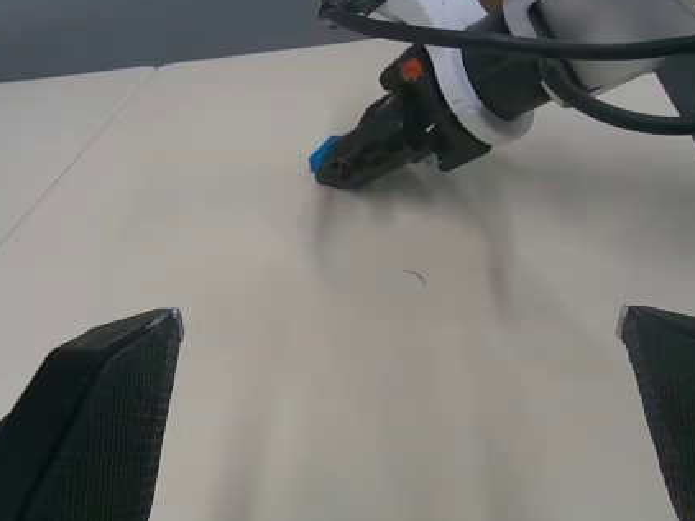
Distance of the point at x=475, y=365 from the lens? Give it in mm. Roughly 275 millimeters.
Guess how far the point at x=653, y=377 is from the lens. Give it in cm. Estimated at 9.5 centimeters.
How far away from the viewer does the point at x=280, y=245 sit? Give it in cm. That's 36.8 centimeters.
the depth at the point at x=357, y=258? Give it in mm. Approximately 347 millimeters.
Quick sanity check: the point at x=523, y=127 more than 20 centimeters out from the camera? yes
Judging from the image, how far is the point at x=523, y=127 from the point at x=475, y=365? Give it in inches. Straight line: 4.9 inches.
